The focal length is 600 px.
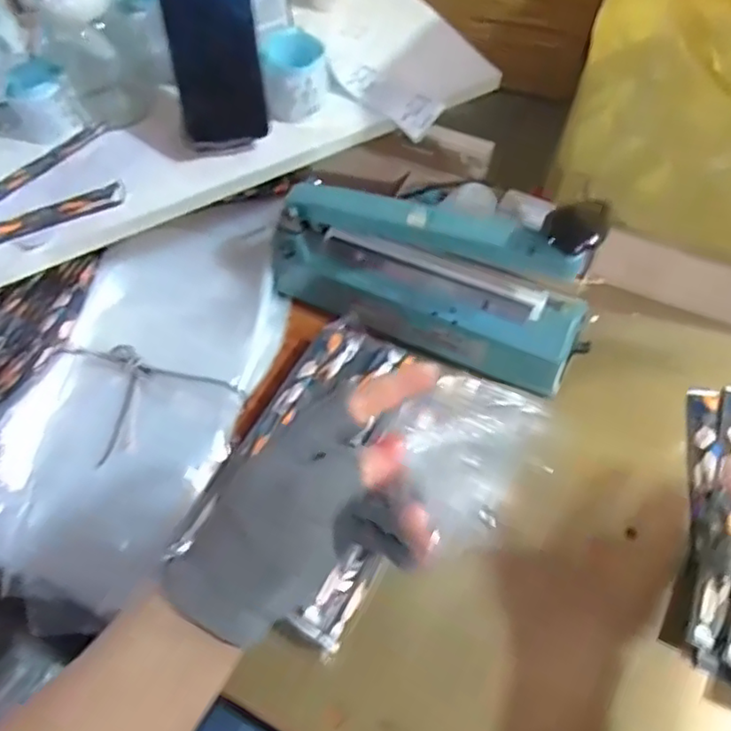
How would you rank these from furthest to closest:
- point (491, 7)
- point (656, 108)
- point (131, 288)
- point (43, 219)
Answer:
1. point (491, 7)
2. point (131, 288)
3. point (43, 219)
4. point (656, 108)

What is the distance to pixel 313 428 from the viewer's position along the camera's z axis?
11.39 inches

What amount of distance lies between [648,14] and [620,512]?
1.230 feet

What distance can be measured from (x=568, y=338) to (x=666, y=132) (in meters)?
0.178

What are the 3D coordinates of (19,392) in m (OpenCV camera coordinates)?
(-0.323, 0.025, 0.555)

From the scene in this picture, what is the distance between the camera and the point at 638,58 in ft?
1.480

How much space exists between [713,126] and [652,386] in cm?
22.6

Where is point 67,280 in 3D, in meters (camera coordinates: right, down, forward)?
(-0.310, -0.089, 0.620)

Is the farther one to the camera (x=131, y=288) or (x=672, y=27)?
(x=131, y=288)

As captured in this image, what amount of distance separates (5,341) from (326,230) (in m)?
0.338

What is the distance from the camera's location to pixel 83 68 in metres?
0.584

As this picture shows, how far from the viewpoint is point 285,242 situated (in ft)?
1.899

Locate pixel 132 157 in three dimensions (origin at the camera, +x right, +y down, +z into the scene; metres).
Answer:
(-0.232, -0.207, 0.593)

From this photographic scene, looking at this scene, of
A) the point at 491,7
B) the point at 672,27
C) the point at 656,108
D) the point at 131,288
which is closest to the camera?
the point at 672,27

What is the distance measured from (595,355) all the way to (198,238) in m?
0.427

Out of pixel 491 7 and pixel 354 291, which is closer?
pixel 354 291

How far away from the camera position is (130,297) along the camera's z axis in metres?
0.618

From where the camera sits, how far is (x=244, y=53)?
0.515m

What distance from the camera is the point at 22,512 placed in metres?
0.513

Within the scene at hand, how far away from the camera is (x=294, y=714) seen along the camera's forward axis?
1.501 ft

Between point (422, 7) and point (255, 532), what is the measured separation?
66.3 centimetres

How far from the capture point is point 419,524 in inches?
10.55
